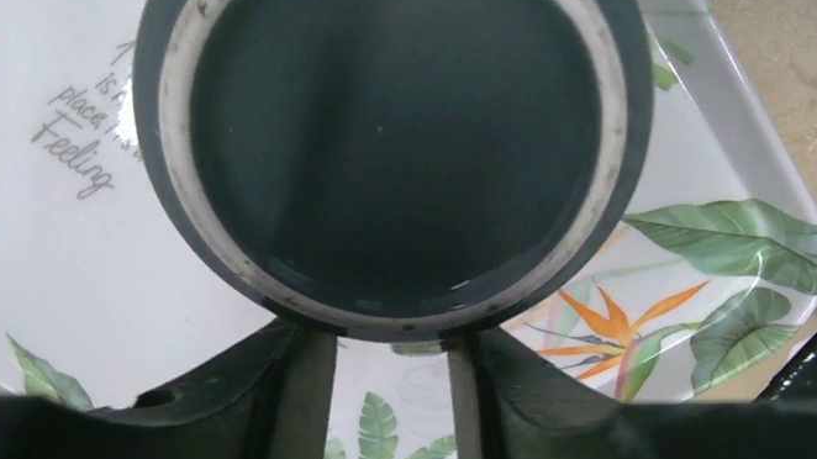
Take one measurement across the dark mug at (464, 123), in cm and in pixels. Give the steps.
Physical size ≈ 8.1 cm
Opposite edges: (137, 123), (649, 123)
Size in pixels = 649 - 137 = 512 px
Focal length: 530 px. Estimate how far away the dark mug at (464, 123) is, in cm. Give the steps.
Depth = focal length * physical size / size in pixels = 530 * 8.1 / 512 = 8.4 cm
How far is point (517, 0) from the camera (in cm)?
7.5
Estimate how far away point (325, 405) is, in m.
0.128
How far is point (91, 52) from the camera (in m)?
0.160
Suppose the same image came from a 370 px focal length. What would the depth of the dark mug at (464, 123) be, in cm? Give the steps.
Depth = focal length * physical size / size in pixels = 370 * 8.1 / 512 = 5.9 cm
